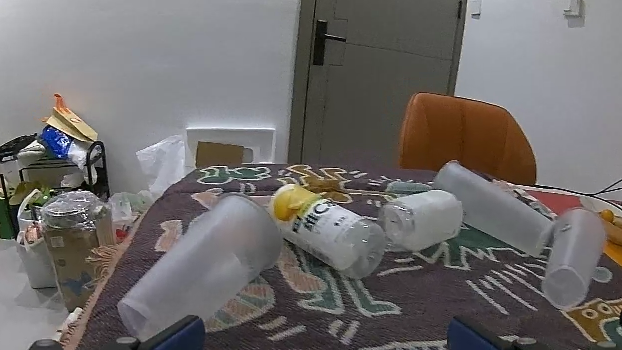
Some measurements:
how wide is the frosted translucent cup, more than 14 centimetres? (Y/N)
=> N
